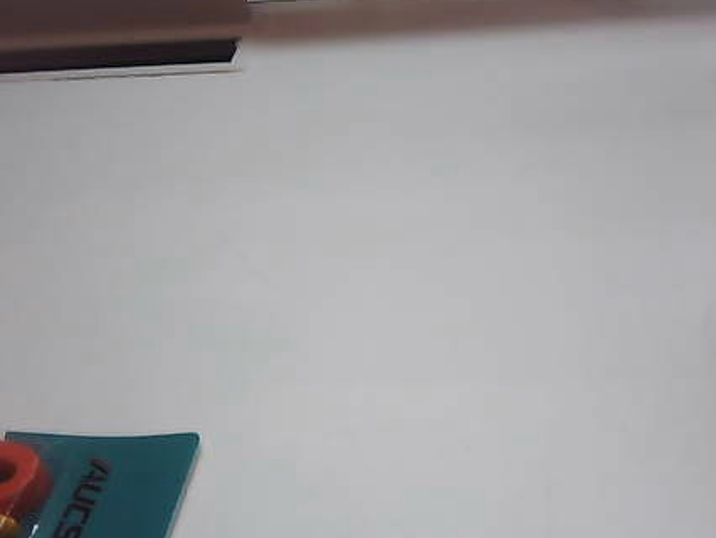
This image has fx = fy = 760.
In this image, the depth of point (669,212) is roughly 14.5 inches.
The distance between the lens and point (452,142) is 17.4 inches.
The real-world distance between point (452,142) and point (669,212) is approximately 5.1 inches.
